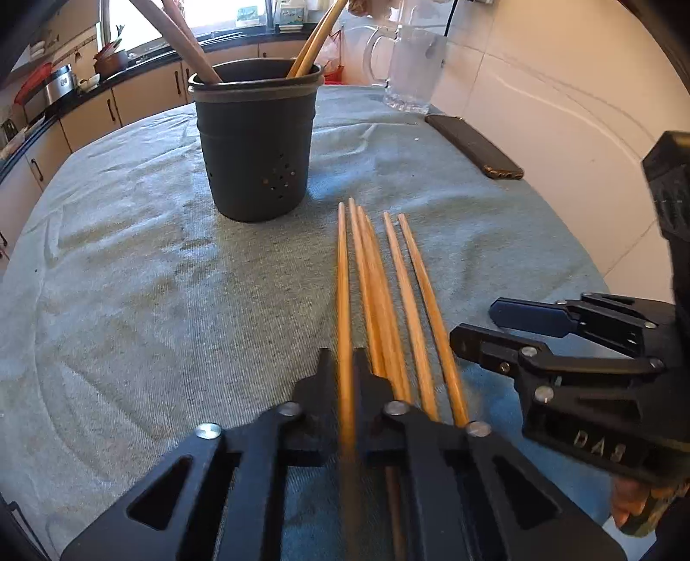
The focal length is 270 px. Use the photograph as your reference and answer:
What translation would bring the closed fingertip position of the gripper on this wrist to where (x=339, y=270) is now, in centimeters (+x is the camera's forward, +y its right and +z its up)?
(3.0, -0.2, 4.5)

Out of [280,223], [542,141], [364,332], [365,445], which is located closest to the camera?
[365,445]

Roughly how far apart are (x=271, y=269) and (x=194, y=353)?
0.067 metres

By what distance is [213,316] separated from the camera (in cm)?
13.5

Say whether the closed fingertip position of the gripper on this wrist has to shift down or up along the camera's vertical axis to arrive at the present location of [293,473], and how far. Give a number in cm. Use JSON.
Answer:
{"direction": "down", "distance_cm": 5.0}

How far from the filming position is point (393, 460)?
0.067m

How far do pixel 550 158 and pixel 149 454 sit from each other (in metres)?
0.609

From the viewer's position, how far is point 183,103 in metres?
0.861

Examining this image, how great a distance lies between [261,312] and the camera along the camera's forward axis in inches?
5.52

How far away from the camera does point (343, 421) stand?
11.1 centimetres

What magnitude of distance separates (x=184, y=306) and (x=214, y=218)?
2.89 inches

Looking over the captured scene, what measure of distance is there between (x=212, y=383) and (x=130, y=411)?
0.055 meters

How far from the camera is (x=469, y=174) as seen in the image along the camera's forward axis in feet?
0.839

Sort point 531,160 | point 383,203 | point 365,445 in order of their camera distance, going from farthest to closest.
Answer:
point 531,160 → point 383,203 → point 365,445

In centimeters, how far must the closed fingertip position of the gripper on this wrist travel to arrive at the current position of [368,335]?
1.8

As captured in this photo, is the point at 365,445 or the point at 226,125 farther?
the point at 226,125

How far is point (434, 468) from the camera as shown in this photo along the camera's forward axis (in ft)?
0.173

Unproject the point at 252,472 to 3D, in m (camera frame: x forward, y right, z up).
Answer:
(0.052, -0.023, -0.046)

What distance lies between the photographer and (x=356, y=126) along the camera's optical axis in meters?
0.279

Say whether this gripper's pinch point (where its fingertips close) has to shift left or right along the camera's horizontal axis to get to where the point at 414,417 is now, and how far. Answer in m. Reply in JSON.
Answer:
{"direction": "right", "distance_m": 0.023}

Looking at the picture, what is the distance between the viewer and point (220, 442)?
2.44 inches

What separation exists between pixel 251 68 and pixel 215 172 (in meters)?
0.082

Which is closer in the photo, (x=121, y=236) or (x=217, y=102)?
(x=217, y=102)

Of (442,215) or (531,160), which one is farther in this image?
(531,160)

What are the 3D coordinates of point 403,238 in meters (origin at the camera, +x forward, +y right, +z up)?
(0.183, 0.043, 0.034)

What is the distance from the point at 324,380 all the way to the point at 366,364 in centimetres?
2.2

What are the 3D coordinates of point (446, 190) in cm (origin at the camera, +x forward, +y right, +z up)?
(22.8, 9.9, 9.2)
